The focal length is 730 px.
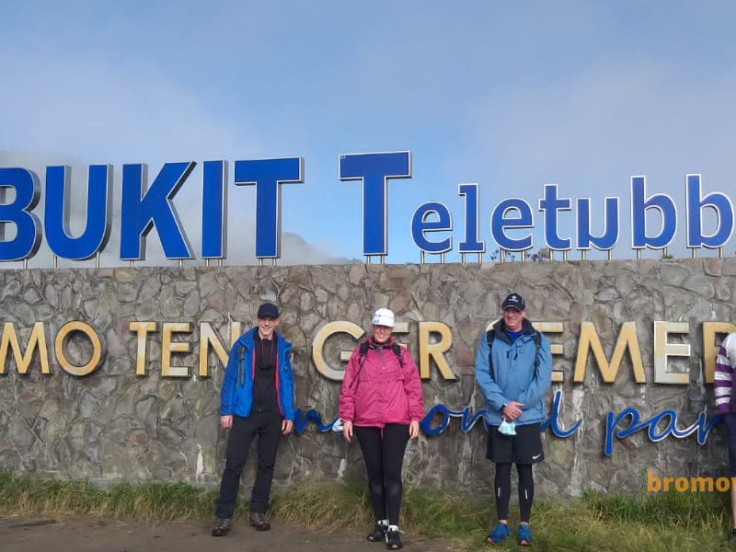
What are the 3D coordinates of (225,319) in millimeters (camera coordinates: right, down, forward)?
(-1273, 392, 6574)

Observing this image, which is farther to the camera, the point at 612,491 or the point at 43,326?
the point at 43,326

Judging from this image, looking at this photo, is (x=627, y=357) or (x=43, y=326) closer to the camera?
(x=627, y=357)

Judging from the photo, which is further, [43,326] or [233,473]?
[43,326]

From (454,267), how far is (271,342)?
1731mm

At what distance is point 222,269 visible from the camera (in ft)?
22.1

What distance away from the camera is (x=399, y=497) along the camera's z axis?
4.98 m

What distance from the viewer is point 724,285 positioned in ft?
19.0

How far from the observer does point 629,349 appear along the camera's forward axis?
19.1 feet

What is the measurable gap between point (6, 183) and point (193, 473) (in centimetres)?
358

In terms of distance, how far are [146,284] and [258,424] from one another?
2095 mm

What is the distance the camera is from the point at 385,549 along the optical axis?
4.91 meters

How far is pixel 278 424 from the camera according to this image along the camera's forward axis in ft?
18.3

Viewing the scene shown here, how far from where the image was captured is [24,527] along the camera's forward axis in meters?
5.63

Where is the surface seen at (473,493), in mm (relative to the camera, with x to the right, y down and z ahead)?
(857, 1767, 5909)

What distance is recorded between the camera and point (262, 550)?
195 inches

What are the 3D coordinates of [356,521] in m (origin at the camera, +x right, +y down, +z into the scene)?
(-0.08, 1.82, 5.43)

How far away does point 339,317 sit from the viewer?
20.9 feet

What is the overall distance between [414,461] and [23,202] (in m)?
4.68

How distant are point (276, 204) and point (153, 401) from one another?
2125 millimetres

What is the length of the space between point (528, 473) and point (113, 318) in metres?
4.05
